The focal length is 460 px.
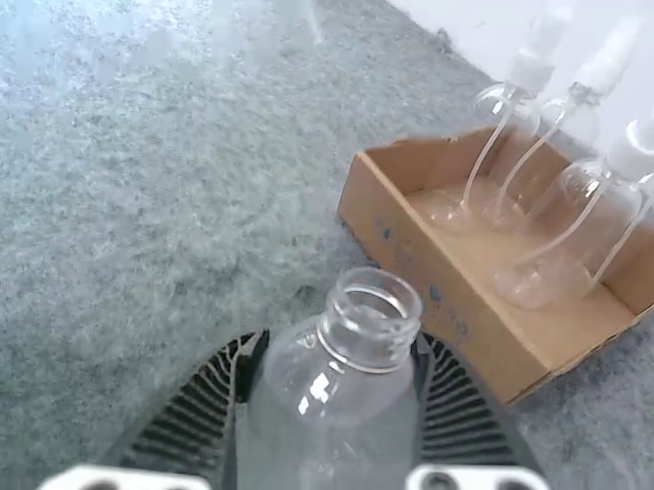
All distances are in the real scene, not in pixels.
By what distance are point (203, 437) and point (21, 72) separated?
1.160 feet

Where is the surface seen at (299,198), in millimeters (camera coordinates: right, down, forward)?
(-25, -32, 310)

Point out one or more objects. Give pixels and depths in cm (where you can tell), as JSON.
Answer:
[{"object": "clear bottle", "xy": [347, 392]}, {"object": "box", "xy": [450, 296], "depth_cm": 23.1}]

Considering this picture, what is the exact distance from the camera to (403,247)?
9.98 inches

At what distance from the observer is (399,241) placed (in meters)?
0.255

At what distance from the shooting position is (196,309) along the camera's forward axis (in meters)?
0.236

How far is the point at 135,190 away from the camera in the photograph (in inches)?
11.03

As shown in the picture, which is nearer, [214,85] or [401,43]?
[214,85]

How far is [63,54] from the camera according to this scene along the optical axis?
356 millimetres

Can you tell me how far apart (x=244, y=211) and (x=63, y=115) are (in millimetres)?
143

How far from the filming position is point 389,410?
0.109m

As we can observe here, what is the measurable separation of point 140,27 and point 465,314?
1.243ft

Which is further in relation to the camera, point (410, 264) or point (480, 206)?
point (480, 206)

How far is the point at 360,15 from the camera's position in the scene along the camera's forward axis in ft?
1.797

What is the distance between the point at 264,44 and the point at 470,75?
0.227 metres

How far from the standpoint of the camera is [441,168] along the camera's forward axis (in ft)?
1.100

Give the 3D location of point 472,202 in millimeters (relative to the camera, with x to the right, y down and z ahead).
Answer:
(102, -32, 346)
